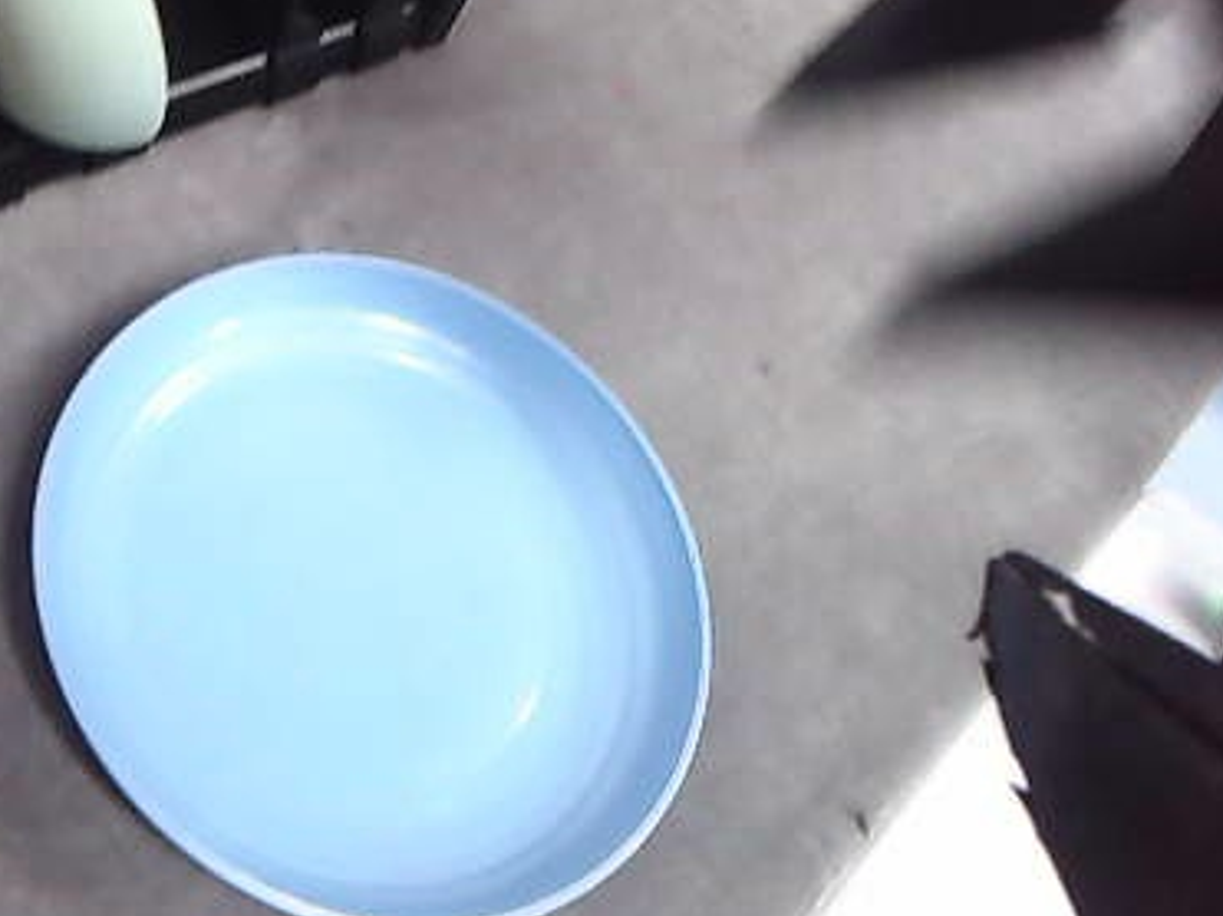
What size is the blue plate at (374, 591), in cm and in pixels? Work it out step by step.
Physical span ≈ 19.6 cm
Opposite edges: (114, 340), (627, 852)
Span in the image = √((627 - 114)² + (852 - 340)²) = 725 px
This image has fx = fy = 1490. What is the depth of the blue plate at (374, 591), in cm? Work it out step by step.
Depth = focal length · physical span / span in the image = 1490 · 19.6 / 725 = 40.3 cm
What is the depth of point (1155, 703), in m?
0.096
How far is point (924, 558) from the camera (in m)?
0.533
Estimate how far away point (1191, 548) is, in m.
0.589
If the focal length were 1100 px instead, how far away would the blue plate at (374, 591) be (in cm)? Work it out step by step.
Depth = focal length · physical span / span in the image = 1100 · 19.6 / 725 = 29.7 cm
